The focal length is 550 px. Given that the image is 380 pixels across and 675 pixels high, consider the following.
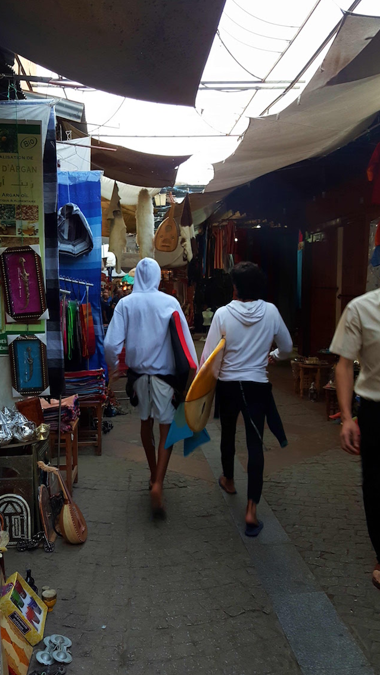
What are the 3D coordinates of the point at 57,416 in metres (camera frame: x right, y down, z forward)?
(-1.13, 0.67, 4.65)

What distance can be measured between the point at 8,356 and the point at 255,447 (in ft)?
5.98

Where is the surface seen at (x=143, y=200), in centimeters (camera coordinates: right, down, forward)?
(-79, -232, 931)

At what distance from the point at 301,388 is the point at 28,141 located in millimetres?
6009

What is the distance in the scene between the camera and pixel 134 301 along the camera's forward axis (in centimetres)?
436

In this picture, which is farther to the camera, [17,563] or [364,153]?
[364,153]

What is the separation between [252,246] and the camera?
38.6 feet

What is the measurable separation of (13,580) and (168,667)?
829 millimetres

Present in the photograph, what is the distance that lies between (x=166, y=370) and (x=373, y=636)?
2.27 m

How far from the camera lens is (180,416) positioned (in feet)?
14.3

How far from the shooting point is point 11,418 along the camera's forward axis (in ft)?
12.0

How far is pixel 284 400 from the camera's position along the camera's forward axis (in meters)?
8.47

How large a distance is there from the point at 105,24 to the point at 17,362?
6.79ft

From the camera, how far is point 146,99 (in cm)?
368

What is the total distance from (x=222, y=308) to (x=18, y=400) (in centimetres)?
161

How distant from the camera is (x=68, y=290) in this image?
5822 millimetres

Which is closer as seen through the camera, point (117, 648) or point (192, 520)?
point (117, 648)

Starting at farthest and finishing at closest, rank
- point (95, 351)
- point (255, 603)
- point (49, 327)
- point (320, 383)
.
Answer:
point (320, 383) → point (95, 351) → point (49, 327) → point (255, 603)

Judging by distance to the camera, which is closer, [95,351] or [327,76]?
[327,76]

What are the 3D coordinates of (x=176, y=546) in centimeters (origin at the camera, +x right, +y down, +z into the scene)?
(-9, 144, 379)

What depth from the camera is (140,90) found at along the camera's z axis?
3569mm

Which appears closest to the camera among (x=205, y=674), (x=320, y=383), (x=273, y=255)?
(x=205, y=674)

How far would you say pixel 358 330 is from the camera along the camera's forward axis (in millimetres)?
2993
